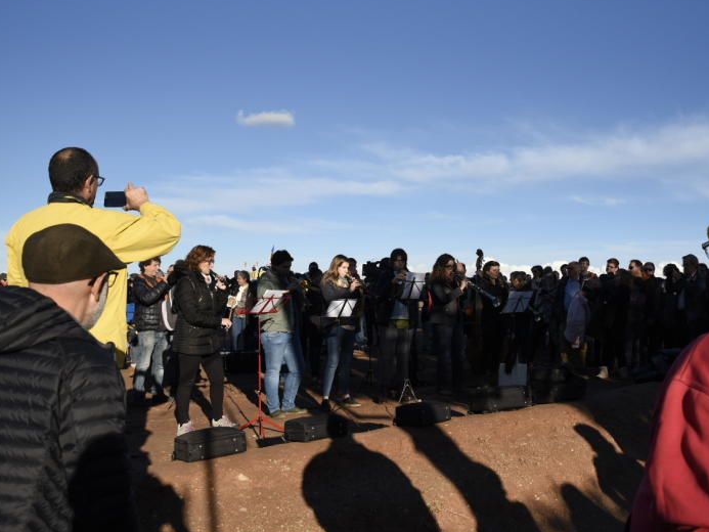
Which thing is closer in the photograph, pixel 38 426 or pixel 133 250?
pixel 38 426

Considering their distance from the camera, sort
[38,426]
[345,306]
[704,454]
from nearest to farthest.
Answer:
[704,454]
[38,426]
[345,306]

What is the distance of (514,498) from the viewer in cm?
651

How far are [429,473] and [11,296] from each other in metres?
5.14

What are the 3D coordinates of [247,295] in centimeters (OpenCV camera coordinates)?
(-204, 57, 1303)

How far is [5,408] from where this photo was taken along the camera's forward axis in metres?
1.95

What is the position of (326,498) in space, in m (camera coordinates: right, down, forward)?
(-0.24, 2.08, 5.93)

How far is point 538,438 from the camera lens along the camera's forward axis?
739cm

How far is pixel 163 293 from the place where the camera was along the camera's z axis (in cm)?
966

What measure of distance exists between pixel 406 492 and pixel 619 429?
11.3ft

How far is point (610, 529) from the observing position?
6362 mm

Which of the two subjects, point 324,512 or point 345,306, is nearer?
point 324,512

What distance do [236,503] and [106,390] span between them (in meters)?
4.08

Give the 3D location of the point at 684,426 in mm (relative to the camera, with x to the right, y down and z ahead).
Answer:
(705, 342, 1370)

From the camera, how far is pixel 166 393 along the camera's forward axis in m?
12.0

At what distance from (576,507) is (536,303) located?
6437 millimetres

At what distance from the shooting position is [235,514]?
561 cm

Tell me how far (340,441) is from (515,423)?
7.08 feet

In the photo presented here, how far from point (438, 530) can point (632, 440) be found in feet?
11.2

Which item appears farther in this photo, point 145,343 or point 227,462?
point 145,343

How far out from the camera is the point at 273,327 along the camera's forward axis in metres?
9.04

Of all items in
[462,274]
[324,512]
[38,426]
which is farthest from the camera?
[462,274]

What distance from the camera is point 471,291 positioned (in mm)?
12444
